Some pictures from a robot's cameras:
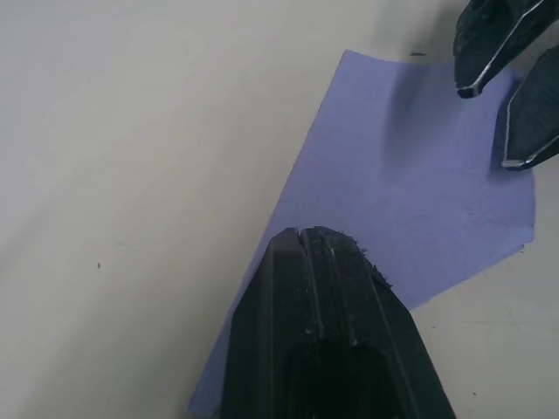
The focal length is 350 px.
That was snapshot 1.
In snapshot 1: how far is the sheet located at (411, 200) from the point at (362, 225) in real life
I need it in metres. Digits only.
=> 0.018
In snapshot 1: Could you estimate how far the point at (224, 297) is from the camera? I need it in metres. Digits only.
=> 0.100
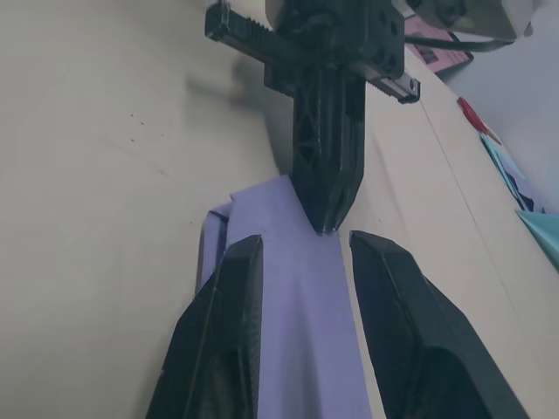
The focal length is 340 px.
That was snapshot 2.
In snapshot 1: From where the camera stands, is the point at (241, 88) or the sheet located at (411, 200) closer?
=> sheet located at (411, 200)
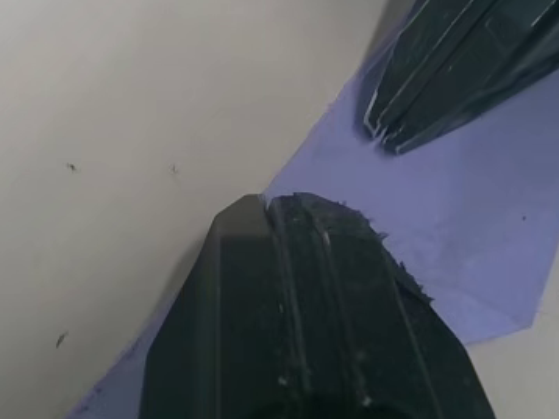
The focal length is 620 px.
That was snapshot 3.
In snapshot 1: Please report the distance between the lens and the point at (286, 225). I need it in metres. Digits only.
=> 0.106
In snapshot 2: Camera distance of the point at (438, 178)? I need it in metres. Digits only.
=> 0.316
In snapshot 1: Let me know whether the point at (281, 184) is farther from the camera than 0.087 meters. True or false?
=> true
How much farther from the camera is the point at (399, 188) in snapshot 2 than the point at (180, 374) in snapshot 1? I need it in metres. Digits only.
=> 0.159
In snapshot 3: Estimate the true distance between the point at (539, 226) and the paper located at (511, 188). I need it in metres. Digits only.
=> 0.008
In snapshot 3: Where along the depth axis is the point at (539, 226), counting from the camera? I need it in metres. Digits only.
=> 0.110
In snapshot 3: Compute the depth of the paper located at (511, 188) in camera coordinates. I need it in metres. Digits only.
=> 0.109
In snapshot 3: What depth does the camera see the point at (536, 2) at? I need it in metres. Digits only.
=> 0.101
